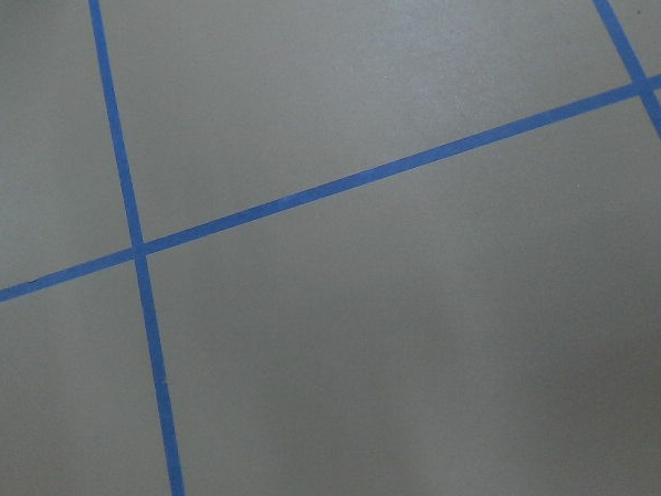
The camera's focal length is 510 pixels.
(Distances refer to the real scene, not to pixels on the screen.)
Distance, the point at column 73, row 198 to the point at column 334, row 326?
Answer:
247mm
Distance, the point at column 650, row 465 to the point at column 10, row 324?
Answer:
471mm
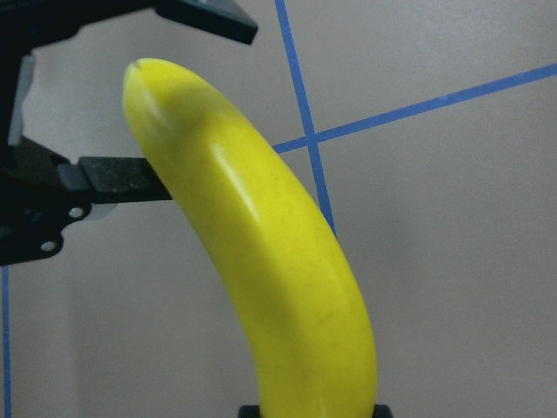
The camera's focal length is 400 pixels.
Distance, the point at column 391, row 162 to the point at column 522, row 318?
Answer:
168mm
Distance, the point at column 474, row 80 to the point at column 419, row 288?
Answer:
195mm
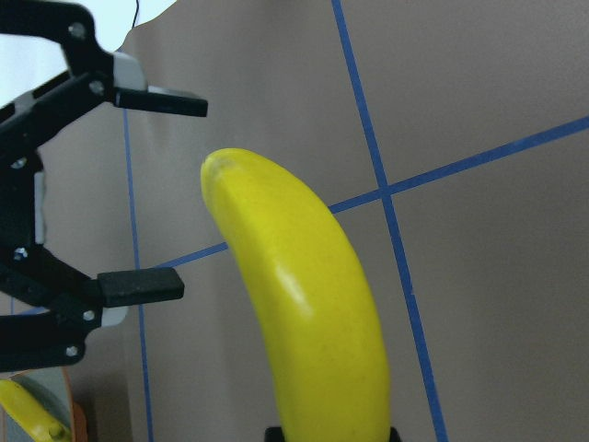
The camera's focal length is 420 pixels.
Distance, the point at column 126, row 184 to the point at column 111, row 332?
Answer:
232mm
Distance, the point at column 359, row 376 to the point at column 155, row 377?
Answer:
543mm
